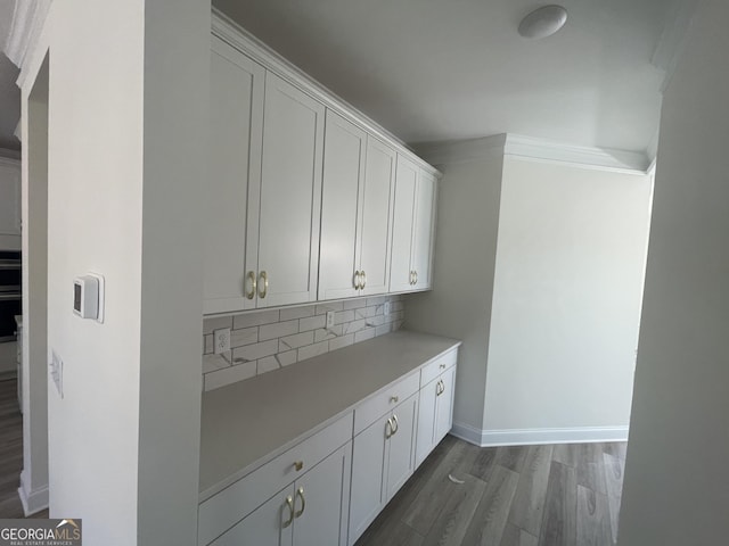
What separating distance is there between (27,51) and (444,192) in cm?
275

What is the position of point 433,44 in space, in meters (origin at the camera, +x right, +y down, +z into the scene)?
(0.31, -1.04, 1.48)

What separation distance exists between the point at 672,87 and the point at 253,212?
5.48 ft

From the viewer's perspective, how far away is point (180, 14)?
666mm

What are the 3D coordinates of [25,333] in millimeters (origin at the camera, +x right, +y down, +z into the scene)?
(-1958, 352, 1871)

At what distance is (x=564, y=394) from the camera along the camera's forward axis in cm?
280

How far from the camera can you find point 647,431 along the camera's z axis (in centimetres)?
119

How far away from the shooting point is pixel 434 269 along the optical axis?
9.67 feet

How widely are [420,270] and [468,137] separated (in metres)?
1.14

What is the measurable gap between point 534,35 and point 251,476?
1.99m

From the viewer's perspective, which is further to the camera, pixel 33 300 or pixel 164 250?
pixel 33 300

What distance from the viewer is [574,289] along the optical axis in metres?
2.72

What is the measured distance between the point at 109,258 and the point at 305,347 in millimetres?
1403

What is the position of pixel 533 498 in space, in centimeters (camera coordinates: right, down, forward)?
(112, 150, 215)

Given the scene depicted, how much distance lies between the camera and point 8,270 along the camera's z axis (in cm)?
346

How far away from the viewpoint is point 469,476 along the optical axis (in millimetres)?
2338

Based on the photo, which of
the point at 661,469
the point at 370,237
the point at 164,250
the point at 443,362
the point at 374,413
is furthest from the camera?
the point at 443,362

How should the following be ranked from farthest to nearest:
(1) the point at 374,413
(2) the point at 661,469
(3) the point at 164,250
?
(1) the point at 374,413 → (2) the point at 661,469 → (3) the point at 164,250

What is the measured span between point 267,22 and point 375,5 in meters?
0.47

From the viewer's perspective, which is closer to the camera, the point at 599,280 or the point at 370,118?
the point at 370,118

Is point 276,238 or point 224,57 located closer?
point 224,57

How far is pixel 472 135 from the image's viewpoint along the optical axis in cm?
259

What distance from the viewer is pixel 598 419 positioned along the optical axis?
2873mm
